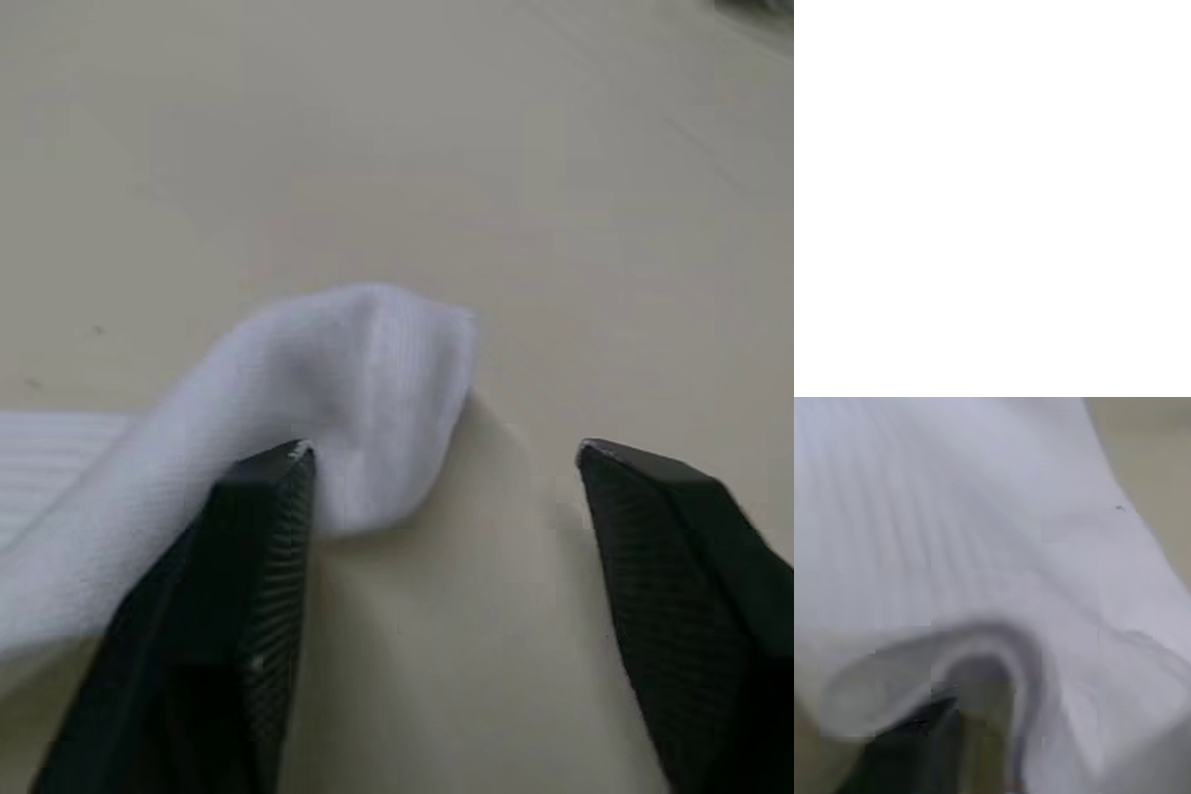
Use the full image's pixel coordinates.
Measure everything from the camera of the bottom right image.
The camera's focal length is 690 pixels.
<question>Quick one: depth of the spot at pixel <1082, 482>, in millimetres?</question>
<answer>Approximately 147 mm</answer>
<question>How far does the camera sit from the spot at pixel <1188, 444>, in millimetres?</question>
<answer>Approximately 190 mm</answer>
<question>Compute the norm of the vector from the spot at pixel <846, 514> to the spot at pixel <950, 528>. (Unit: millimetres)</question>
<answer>Approximately 16 mm</answer>
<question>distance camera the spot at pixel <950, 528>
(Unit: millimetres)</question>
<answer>Approximately 110 mm</answer>
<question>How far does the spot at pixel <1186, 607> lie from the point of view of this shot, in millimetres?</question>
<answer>Approximately 133 mm</answer>
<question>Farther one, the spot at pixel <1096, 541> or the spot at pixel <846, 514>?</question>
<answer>The spot at pixel <1096, 541></answer>
